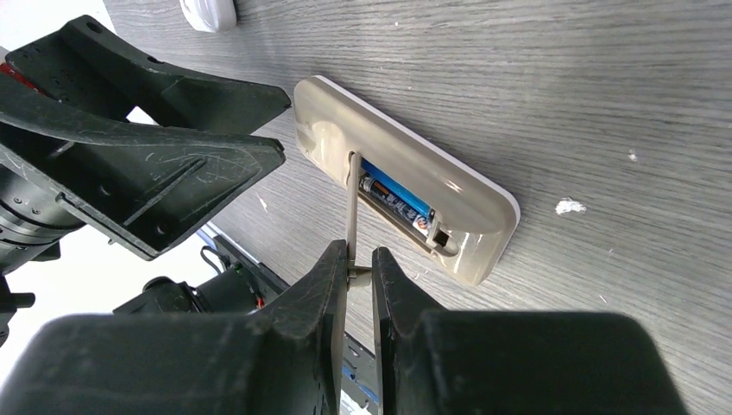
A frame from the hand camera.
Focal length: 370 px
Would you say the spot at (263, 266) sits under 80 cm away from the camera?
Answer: Yes.
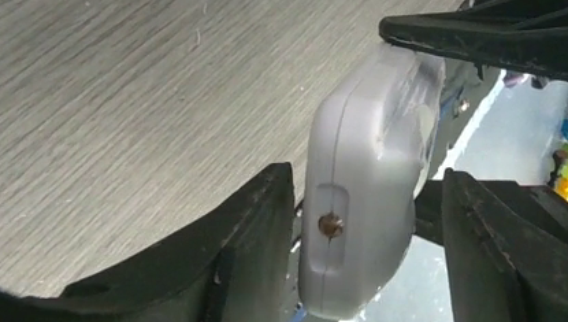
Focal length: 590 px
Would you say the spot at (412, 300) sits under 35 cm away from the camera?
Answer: No.
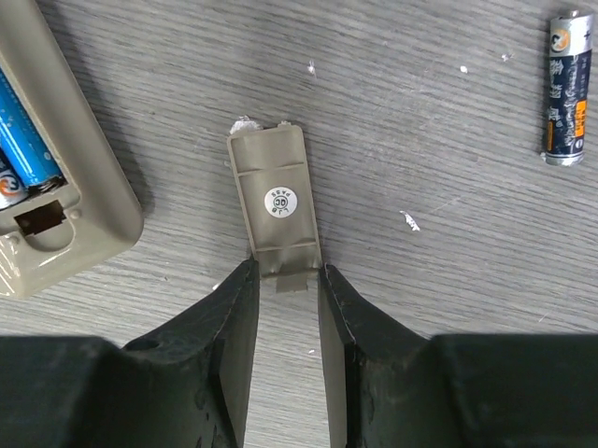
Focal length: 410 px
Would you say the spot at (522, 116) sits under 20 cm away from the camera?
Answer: Yes.
